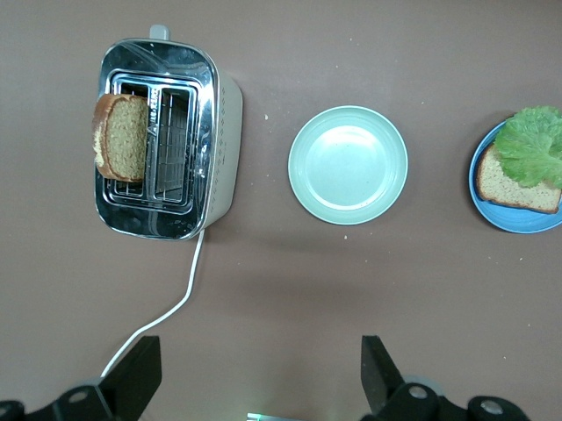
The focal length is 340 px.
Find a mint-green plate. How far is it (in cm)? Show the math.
Pixel: (348, 165)
Edge pixels: (288, 165), (407, 165)
Size in pixels = 407 - 288 = 119 px
Actual size ≈ 19.8 cm
Depth = focal length × actual size / size in pixels = 340 × 19.8 / 119 = 56.6 cm
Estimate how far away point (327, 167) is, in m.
0.586
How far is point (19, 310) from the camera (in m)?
0.681
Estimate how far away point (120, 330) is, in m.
0.673
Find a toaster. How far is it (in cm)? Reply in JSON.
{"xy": [215, 132], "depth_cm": 42.2}
